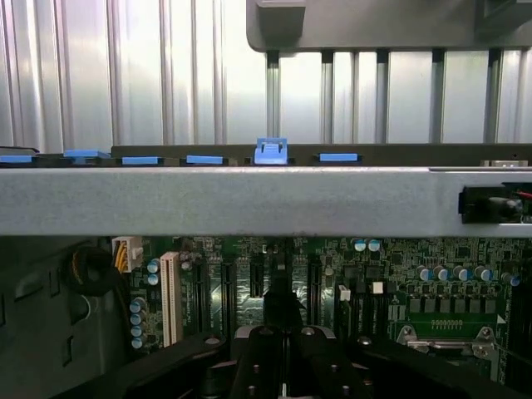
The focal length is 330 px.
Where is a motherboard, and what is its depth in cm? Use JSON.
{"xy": [435, 295], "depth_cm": 23.0}
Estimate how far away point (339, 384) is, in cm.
7.6
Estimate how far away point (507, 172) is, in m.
0.08
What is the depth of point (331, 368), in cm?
8.4
